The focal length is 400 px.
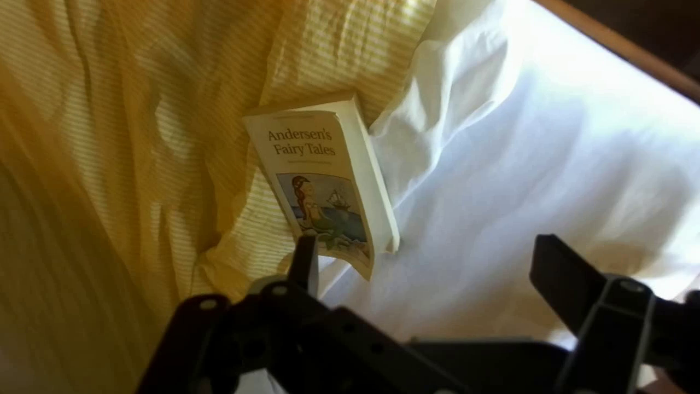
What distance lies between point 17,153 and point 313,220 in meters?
0.576

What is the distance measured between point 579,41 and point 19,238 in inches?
40.66

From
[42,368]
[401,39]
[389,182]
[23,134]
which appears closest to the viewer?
[401,39]

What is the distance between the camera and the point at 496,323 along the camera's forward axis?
1.616 ft

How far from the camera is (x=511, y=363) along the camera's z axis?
0.291 feet

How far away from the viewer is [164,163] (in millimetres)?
525

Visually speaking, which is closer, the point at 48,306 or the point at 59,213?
the point at 59,213

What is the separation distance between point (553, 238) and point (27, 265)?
3.478ft

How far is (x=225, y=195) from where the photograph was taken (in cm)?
54.0

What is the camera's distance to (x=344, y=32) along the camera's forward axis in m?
0.347

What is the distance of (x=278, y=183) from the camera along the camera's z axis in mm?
464

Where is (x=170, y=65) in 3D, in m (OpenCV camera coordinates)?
(-0.214, -0.157, 0.472)

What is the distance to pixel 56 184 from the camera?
26.97 inches

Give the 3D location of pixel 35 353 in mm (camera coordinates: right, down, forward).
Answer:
(-792, 384, 1003)

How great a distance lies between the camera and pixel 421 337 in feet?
1.793

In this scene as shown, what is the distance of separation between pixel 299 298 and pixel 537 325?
17.64 inches

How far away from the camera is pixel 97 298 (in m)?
0.818

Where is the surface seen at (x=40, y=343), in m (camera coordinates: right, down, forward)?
(-0.760, 0.350, 0.976)

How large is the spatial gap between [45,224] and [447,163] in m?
0.773

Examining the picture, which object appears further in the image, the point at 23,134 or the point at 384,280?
the point at 23,134

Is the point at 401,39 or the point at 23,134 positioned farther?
the point at 23,134

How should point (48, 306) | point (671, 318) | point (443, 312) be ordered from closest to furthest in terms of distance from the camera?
point (671, 318), point (443, 312), point (48, 306)

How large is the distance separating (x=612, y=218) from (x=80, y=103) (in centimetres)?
66.9
